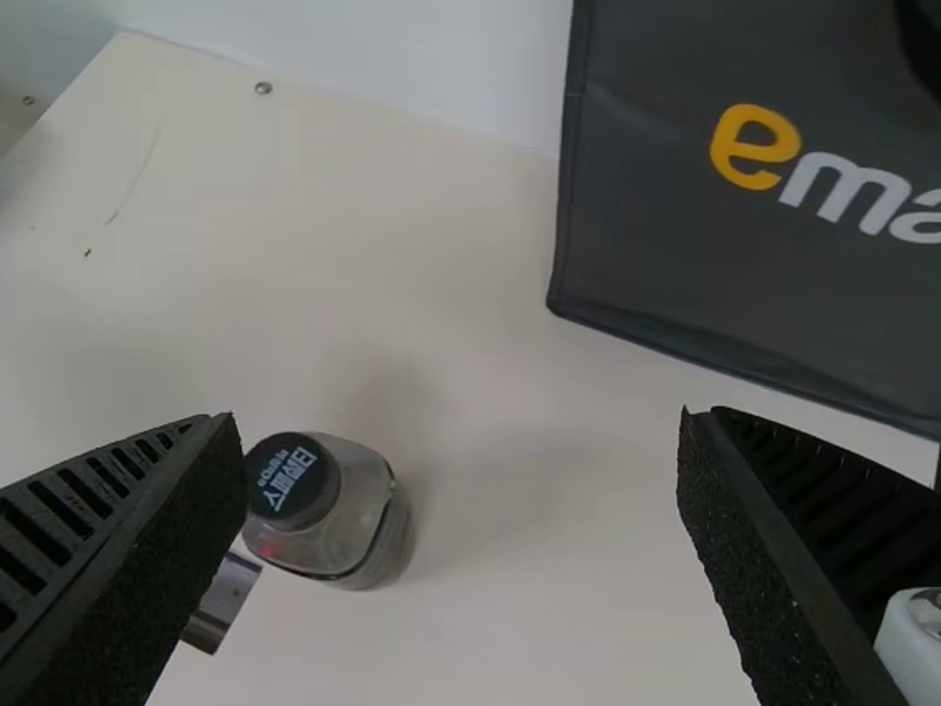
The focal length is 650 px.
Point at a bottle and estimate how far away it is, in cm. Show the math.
Position in the image: (375, 529)
Opposite edges: (306, 578), (342, 438)
Size in the image = √((342 - 306)² + (578 - 438)²) = 145 px
Real size ≈ 6.6 cm
Distance = focal length · real size / size in the image = 650 · 6.6 / 145 = 29.6 cm
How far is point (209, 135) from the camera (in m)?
0.550
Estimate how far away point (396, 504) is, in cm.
33.7
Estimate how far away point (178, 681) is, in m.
0.386
